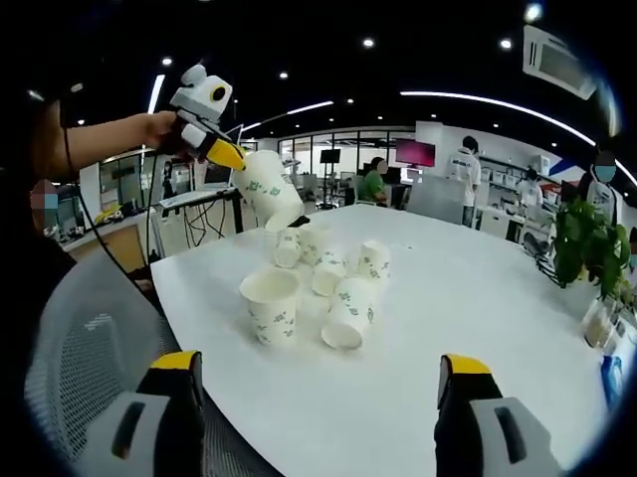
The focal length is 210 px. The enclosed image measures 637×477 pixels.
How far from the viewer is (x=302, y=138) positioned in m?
5.212

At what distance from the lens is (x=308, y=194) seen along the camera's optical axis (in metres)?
5.351

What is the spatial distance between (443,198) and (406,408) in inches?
64.47

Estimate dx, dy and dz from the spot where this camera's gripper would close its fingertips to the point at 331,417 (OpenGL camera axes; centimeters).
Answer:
(0.1, -10.7, -3.6)

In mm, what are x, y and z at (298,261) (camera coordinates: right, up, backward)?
(-51, -15, -497)

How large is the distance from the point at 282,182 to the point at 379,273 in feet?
0.769

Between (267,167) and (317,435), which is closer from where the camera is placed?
(317,435)

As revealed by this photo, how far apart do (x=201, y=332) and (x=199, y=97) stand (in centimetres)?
33.9

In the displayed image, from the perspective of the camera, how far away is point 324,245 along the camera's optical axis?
18.46 inches

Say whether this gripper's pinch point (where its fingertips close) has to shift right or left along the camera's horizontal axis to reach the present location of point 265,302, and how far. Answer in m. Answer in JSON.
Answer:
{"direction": "left", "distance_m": 0.072}

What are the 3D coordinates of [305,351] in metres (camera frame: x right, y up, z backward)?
(-0.019, -0.124, -0.252)

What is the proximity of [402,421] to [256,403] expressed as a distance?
0.154 metres

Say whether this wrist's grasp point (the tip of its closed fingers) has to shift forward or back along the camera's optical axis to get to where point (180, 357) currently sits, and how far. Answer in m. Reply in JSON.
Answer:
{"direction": "back", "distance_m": 0.043}

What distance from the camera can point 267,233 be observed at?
715 mm

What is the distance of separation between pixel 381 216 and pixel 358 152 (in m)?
4.982

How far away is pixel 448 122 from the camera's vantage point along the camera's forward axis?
360.9 centimetres

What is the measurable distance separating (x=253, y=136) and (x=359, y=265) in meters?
6.602

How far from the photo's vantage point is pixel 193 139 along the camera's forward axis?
190 mm

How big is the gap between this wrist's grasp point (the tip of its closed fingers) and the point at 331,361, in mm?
133

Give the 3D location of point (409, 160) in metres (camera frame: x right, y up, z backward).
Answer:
(1.337, 1.420, -2.681)

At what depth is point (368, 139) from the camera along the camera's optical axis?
5.097 meters

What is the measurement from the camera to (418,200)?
1552mm

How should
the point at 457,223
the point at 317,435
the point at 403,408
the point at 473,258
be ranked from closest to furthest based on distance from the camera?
1. the point at 317,435
2. the point at 403,408
3. the point at 473,258
4. the point at 457,223

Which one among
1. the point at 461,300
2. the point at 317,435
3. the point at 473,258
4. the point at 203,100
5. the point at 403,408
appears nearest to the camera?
the point at 317,435

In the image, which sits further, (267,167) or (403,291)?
(403,291)

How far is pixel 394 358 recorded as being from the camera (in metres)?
0.236

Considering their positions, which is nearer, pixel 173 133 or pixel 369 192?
pixel 173 133
